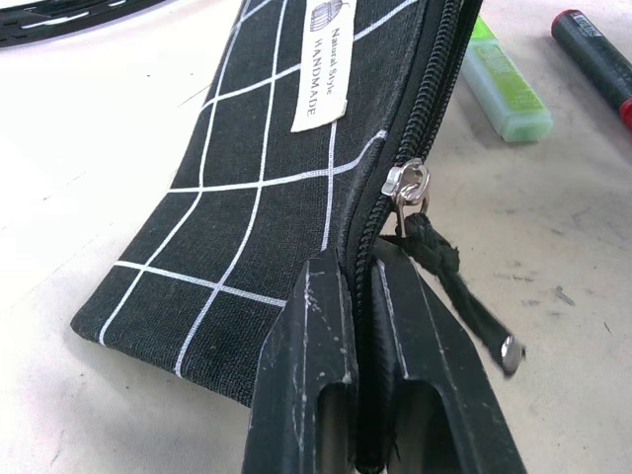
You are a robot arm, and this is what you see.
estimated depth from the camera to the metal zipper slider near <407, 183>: 0.08 meters
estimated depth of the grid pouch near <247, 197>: 0.15 meters
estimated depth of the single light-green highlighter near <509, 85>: 0.20 meters
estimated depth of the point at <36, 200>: 0.18 meters
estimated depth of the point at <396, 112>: 0.09 meters
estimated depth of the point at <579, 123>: 0.20 meters
